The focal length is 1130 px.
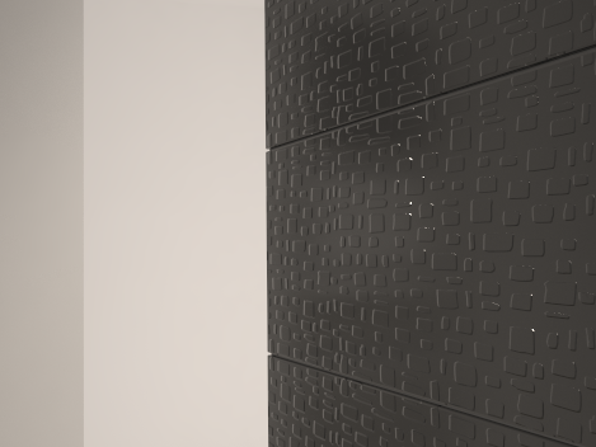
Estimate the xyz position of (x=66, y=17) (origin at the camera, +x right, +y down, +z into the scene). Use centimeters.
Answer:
(-53, -48, 266)

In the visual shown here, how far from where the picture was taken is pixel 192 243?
19.0 ft

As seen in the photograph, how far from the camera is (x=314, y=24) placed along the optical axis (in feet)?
4.46

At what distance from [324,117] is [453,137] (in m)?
0.36

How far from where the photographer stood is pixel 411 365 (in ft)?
3.53

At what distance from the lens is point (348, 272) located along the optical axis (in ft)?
4.09

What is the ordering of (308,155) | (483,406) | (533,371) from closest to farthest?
(533,371), (483,406), (308,155)

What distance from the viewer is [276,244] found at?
1521mm

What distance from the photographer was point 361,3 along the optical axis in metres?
1.20

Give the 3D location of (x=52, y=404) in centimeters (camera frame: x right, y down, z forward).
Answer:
(-55, 41, 263)

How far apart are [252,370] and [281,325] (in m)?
4.40

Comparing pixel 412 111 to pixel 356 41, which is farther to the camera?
pixel 356 41

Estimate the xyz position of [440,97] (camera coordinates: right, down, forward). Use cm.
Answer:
(13, -12, 102)

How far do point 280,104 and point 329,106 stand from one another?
0.68 ft

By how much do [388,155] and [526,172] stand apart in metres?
0.29

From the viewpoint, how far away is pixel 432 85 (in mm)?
1025

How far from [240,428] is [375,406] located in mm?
4752

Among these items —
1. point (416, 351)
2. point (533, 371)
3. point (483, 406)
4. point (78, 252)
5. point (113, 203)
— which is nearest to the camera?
point (533, 371)

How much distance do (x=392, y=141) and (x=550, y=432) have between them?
0.39m

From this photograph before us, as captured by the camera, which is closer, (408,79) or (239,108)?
(408,79)

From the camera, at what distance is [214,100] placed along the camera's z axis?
5.83 m

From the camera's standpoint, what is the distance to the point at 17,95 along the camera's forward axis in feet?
8.60

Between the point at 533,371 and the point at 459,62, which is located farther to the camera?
the point at 459,62
